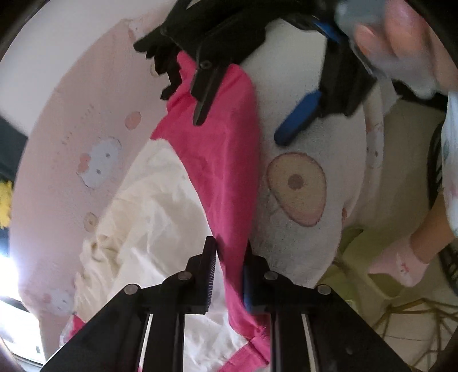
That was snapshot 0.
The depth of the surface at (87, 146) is 17.1 inches.
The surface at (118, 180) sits 18.8 inches from the camera.
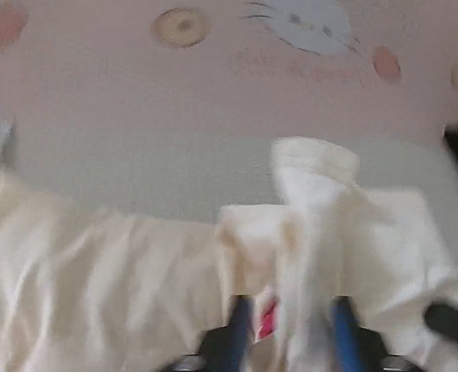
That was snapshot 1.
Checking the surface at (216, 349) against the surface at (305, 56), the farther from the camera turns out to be the surface at (305, 56).
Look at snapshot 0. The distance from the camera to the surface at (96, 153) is 17.9 inches.
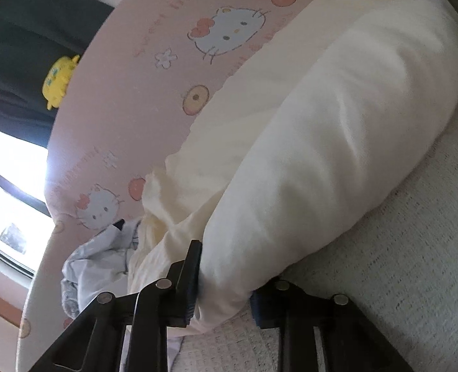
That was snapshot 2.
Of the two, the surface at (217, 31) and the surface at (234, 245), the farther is the surface at (217, 31).
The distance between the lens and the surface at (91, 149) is 16.4 inches.
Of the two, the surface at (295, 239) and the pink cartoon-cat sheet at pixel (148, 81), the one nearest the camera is the surface at (295, 239).
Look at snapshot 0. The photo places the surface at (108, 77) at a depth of 15.6 inches.
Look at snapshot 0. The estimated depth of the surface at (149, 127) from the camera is 19.3 inches.
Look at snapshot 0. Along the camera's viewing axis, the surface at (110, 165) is 18.9 inches out.
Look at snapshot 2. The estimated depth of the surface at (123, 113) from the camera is 15.6 inches.
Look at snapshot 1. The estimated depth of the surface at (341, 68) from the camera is 16.4 inches.
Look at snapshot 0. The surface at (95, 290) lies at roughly 9.3 inches from the camera.
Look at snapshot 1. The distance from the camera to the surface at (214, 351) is 3.2 inches.
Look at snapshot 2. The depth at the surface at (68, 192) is 17.4 inches.
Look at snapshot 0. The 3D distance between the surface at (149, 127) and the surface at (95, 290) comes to 18.8 inches.
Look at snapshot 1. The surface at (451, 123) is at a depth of 17.8 inches.
